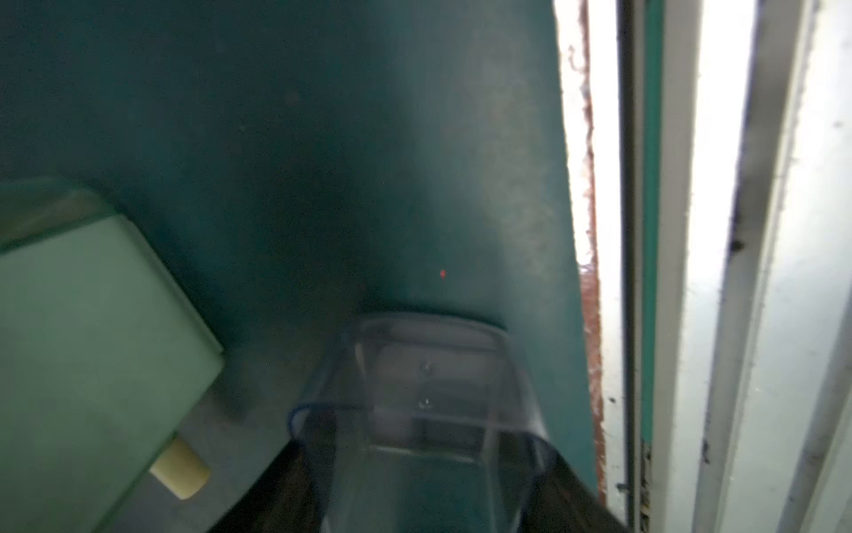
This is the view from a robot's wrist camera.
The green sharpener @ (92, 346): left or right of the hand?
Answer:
left
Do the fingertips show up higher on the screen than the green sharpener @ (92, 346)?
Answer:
no
